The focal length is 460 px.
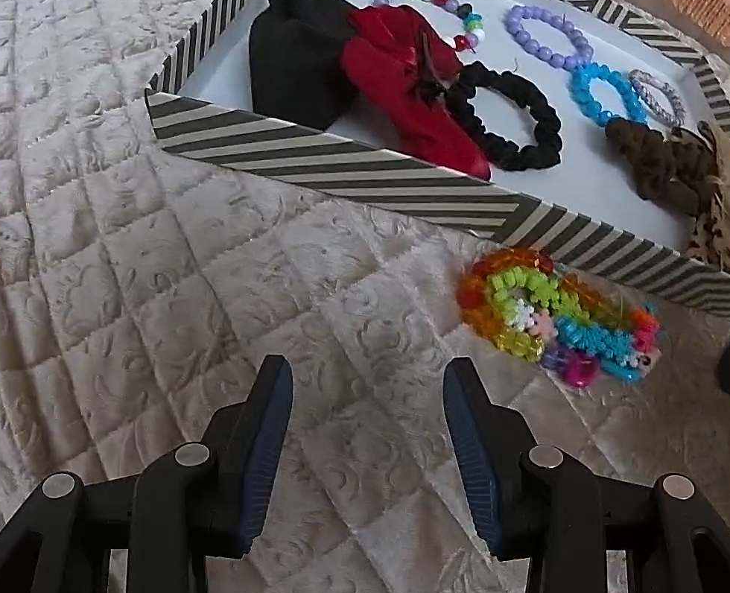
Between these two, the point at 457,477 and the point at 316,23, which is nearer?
the point at 457,477

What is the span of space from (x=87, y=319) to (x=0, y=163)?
0.324 ft

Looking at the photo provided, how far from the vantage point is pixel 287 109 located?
168 mm

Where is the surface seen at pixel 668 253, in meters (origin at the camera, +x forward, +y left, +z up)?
(0.159, -0.124, 0.015)

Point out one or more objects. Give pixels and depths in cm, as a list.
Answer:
- striped box (297, 155): 16.0 cm
- black scrunchie (509, 118): 21.8 cm
- red bow (409, 73): 16.7 cm
- pale quilted bedspread (36, 222): 15.3 cm
- brown scrunchie (662, 162): 20.3 cm

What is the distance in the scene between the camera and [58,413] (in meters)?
0.127

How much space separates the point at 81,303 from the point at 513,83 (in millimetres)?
225

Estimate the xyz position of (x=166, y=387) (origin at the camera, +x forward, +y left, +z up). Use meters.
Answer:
(0.140, 0.065, -0.031)

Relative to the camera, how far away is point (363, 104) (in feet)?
0.657

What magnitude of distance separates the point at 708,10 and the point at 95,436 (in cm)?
58.8

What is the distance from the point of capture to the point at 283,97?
6.53 inches

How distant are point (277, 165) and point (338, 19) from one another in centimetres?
7.6

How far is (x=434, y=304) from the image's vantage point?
0.559 ft

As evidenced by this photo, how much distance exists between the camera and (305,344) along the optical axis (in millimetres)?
155

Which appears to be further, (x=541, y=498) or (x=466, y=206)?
(x=466, y=206)

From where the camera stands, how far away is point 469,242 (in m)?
0.183

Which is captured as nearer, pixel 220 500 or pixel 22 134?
pixel 220 500

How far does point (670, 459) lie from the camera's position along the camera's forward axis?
15.9 cm
